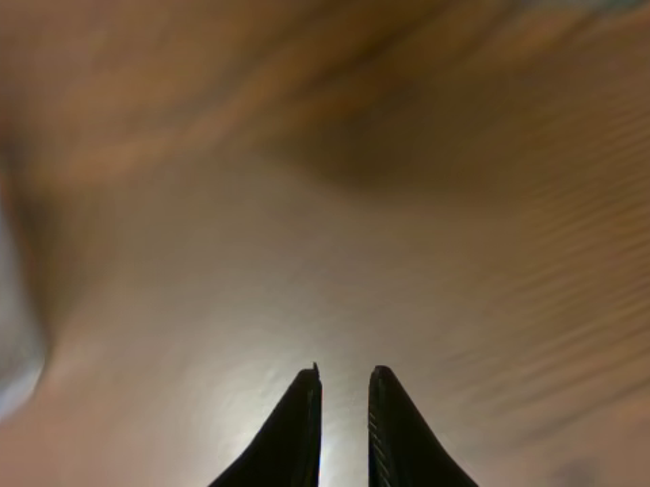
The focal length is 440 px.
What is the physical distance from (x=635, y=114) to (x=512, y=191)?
0.062 metres

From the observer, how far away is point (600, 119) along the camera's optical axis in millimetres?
182

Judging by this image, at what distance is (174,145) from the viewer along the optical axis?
194mm

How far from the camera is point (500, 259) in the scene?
190 millimetres

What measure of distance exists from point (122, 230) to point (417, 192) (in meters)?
0.131

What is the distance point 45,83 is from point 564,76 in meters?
0.224

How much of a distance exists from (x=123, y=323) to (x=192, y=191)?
6.8cm

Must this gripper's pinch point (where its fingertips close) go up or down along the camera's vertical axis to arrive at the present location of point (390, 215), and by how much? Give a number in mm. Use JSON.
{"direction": "up", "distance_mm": 47}

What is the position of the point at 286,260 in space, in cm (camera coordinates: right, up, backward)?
(-1.7, -0.7, -19.5)

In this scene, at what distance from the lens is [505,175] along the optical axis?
0.611 ft

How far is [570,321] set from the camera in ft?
0.623

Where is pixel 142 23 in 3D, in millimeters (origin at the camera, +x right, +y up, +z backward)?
(-78, 94, -190)

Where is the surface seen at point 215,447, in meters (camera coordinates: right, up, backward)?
(-0.050, -0.094, -0.205)

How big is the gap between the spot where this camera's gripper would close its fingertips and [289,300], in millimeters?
104

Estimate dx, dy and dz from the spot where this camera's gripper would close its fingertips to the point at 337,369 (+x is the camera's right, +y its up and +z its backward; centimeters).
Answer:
(0.2, -2.3, -10.3)

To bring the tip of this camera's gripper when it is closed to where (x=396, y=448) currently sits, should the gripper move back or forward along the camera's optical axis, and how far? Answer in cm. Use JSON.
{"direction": "back", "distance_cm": 3.4}

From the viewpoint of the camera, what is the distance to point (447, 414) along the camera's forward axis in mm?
197

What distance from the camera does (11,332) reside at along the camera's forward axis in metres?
0.187

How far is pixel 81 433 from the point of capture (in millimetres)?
208

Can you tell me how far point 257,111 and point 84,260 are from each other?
4.03 inches

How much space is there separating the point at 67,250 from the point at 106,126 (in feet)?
0.191

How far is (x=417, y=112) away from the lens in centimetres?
18.6
